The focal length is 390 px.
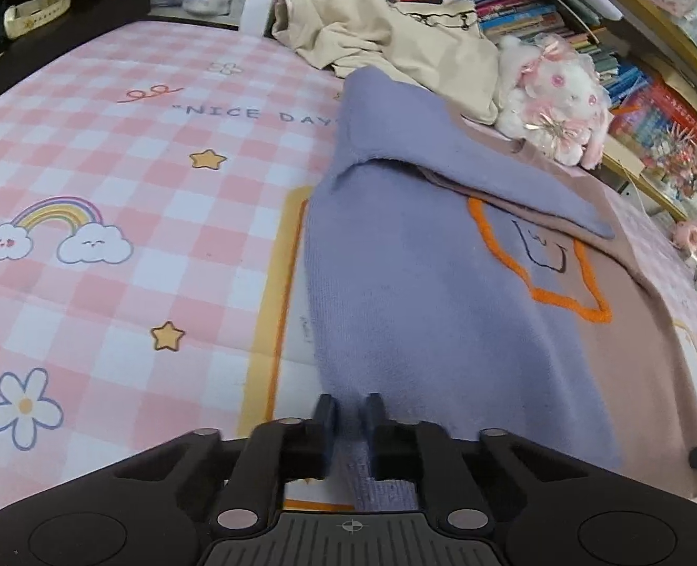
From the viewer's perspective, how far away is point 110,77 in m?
0.301

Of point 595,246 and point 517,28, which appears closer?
point 595,246

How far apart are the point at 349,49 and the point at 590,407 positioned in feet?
1.515

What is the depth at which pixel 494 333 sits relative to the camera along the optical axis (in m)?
0.219

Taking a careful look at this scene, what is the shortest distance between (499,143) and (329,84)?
0.219 meters

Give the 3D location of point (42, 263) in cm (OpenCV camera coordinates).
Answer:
(-16.3, -1.3, 16.3)

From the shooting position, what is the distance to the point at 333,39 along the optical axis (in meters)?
0.427

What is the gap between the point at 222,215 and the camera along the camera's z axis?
22.5 centimetres

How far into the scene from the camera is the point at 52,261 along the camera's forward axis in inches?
6.54

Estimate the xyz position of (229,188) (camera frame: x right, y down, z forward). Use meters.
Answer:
(-0.077, -0.062, 0.242)

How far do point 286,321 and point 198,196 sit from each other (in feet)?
0.340

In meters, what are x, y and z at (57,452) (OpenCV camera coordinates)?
(-0.118, 0.065, 0.114)

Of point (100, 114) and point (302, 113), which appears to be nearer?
point (100, 114)

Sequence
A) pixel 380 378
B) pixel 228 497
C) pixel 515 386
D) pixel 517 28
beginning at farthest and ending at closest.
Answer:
pixel 517 28 > pixel 515 386 > pixel 380 378 > pixel 228 497

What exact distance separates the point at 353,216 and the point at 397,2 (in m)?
0.437

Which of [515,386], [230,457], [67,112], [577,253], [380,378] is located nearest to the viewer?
[230,457]

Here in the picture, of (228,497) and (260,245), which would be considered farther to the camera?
(260,245)

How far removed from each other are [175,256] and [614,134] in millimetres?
757

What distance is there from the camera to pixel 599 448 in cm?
18.3

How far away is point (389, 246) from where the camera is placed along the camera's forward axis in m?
0.242

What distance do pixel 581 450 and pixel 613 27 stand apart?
0.756 metres

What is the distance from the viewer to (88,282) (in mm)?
167

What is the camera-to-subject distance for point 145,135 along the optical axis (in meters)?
0.254
